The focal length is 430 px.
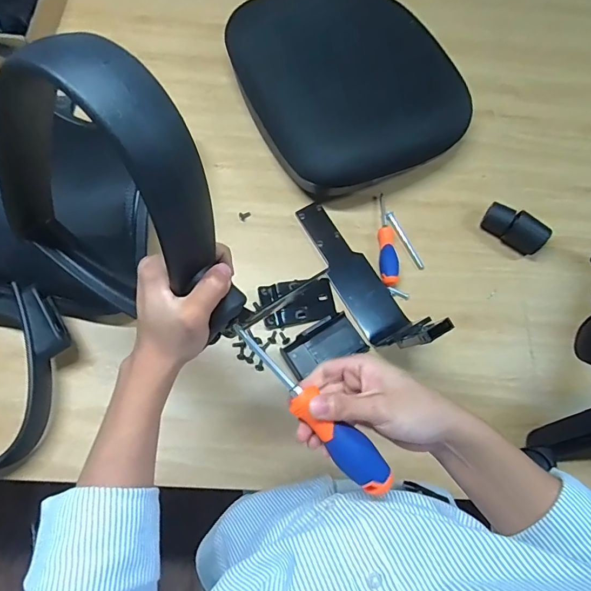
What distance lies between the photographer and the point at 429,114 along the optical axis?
825mm

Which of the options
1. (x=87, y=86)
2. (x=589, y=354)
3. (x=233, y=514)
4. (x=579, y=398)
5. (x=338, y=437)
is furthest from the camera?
(x=579, y=398)

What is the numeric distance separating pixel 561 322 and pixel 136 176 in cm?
75.5

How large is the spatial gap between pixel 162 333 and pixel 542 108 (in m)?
1.082

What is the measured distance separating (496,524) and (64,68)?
0.467 meters

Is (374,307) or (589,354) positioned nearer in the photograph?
(589,354)

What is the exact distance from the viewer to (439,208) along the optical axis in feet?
2.656

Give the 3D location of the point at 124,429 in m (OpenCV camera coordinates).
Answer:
(-0.131, 0.103, 0.325)

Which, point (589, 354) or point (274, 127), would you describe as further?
point (274, 127)

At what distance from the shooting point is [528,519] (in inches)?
14.01

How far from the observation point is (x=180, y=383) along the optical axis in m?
0.678

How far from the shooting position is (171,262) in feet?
0.982

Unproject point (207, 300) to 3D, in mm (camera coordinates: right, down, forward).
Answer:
(-64, 3, 308)

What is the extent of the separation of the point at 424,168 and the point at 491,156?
0.467 ft

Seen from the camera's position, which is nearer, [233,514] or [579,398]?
[233,514]

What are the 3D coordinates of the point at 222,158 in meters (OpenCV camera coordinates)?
(-0.142, -0.267, 0.829)

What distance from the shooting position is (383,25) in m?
0.859

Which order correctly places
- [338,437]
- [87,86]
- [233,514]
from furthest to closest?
1. [233,514]
2. [338,437]
3. [87,86]

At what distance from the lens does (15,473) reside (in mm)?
597

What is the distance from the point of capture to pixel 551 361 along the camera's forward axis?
0.724 metres

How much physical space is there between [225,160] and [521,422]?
0.700 metres

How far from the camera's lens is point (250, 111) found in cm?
85.6

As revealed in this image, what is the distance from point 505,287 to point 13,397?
0.836 meters
